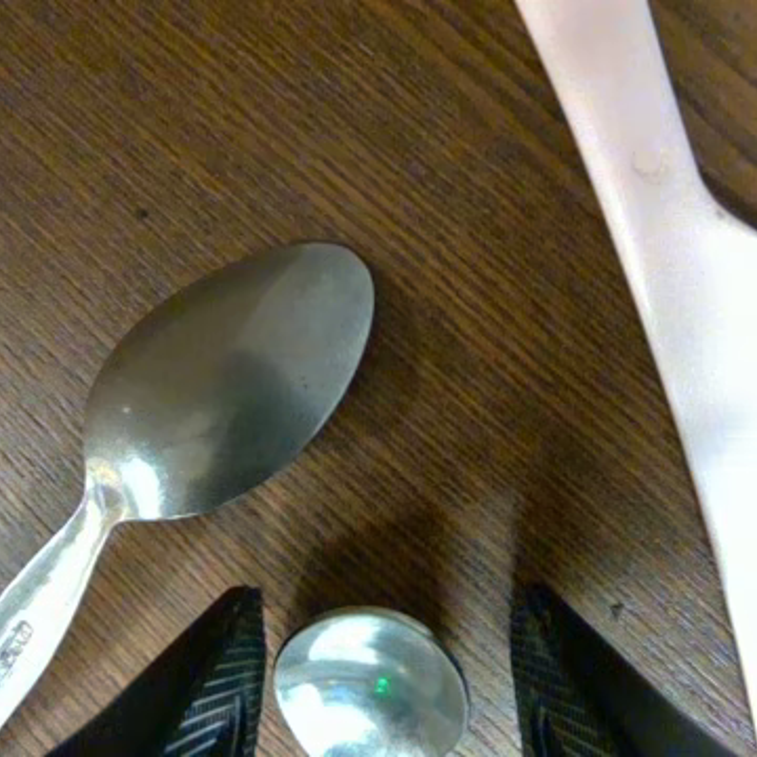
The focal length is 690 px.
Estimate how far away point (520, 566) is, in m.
0.10
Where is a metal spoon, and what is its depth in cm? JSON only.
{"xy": [226, 377], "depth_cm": 8.7}
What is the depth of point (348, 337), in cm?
9.1
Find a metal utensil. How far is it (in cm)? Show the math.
Position in the image: (371, 684)
Edges: (276, 682), (463, 682)
Apparent size = 463 - 276 = 187 px
Real size ≈ 2.6 cm
Distance from the camera = focal length · real size / apparent size = 690 · 2.6 / 187 = 9.6 cm
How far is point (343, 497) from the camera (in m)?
0.10
